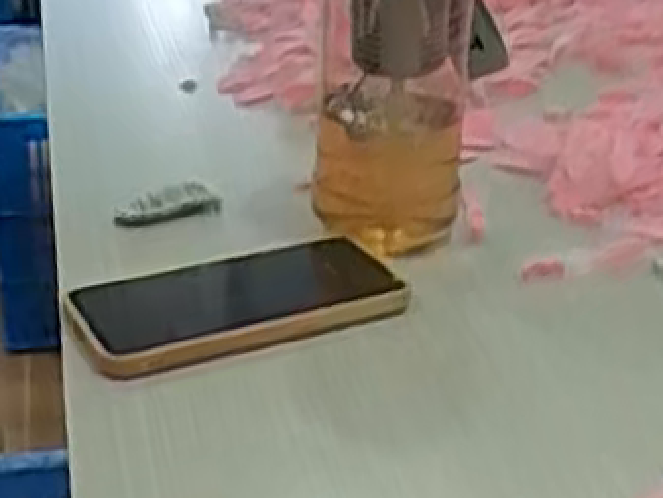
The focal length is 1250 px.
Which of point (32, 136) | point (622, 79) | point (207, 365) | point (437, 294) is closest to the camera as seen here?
point (207, 365)

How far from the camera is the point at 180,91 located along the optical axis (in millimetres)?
900

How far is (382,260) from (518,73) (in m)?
0.316

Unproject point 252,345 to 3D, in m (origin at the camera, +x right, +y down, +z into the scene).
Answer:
(-0.036, 0.044, 0.580)

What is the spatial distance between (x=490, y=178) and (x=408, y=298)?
17.7 centimetres

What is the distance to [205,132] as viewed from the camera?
2.924 feet

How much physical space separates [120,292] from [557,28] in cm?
52.3

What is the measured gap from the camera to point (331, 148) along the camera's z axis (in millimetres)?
673

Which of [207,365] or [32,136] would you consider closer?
[207,365]

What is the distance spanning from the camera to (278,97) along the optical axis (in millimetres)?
882

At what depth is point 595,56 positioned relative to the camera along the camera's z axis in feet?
3.201

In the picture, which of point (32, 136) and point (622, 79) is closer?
point (622, 79)

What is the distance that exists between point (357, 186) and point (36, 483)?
1.688ft

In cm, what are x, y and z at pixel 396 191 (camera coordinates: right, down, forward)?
(3.5, -3.1, 67.1)

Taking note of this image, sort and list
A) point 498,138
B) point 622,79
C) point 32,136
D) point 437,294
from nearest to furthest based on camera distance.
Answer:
point 437,294 → point 498,138 → point 622,79 → point 32,136

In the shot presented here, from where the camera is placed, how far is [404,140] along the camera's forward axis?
2.185 ft

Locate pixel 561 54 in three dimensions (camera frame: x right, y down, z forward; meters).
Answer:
(0.181, -0.153, 0.979)

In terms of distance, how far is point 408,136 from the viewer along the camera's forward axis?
664 mm

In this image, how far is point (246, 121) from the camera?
89.2 centimetres

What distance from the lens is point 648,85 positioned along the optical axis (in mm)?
902

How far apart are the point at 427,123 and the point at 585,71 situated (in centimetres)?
33.3

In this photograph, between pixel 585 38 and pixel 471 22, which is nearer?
pixel 471 22

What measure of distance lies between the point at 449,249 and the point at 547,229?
59 millimetres
